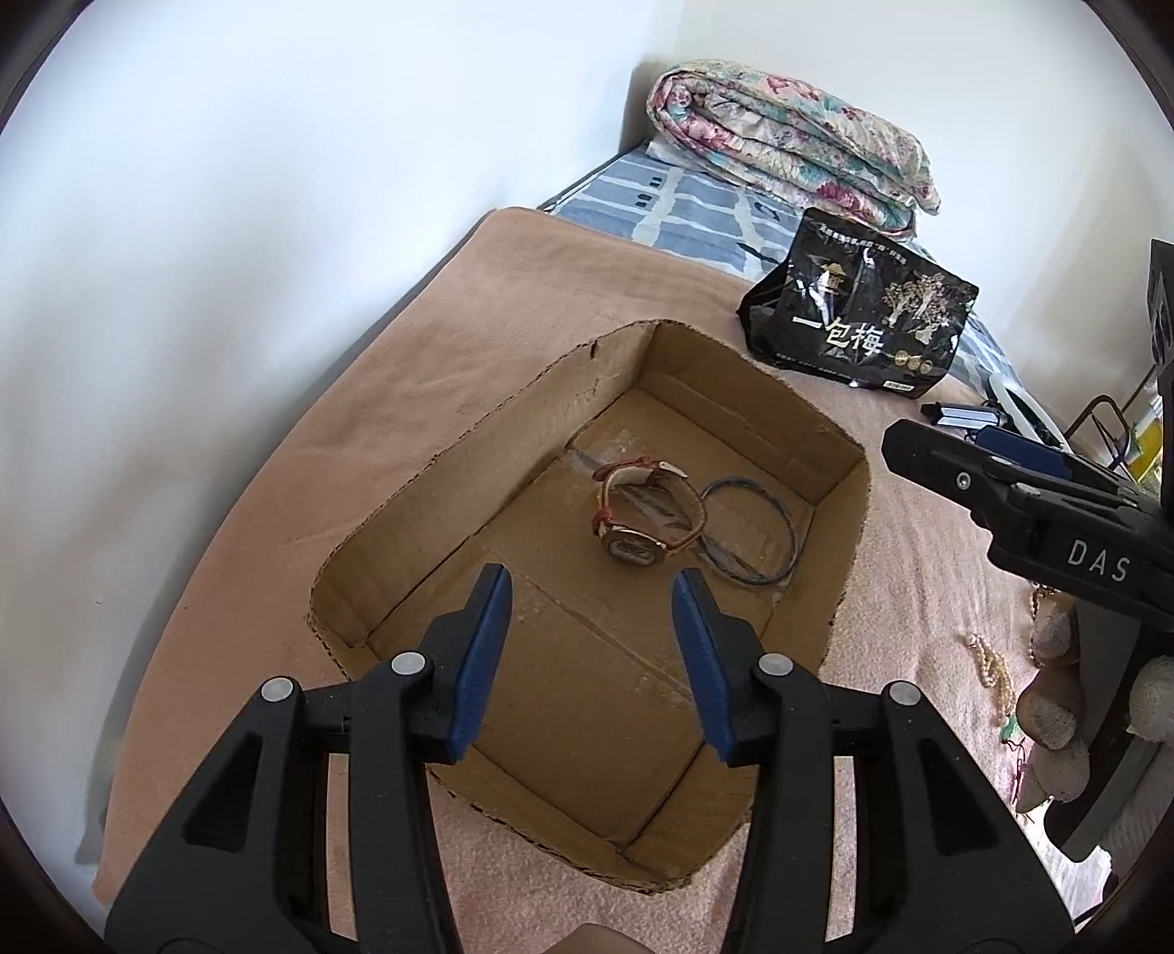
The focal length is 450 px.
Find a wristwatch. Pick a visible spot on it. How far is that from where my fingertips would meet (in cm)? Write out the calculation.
Where the fingertips would meet: pixel (588, 580), depth ~ 13.1 cm
Wristwatch: pixel (629, 544), depth ~ 22.4 cm
Forward = object depth - fingertip depth = 22.4 - 13.1 = 9.3 cm
Right of the fingertips ~ 2.1 cm
Down from the fingertips ~ 0.6 cm
Straight-line distance = sqrt(forward**2 + right**2 + down**2) = sqrt(9.3**2 + 2.1**2 + 0.6**2) = 9.6 cm
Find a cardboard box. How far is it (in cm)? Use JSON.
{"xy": [588, 756], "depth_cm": 16.8}
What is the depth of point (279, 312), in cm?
22.5
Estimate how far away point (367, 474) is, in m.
0.24
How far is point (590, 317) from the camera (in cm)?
37.2
